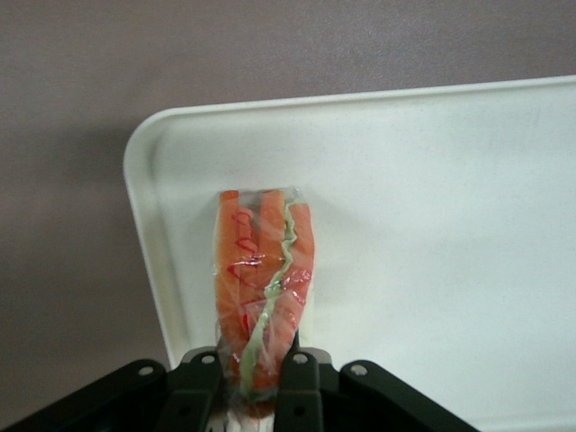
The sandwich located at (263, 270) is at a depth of 138 millimetres.
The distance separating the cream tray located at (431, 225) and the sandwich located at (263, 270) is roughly 129 millimetres.
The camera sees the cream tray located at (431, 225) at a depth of 218 millimetres.
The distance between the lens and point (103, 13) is 177 millimetres.
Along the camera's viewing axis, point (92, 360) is 246 millimetres out.
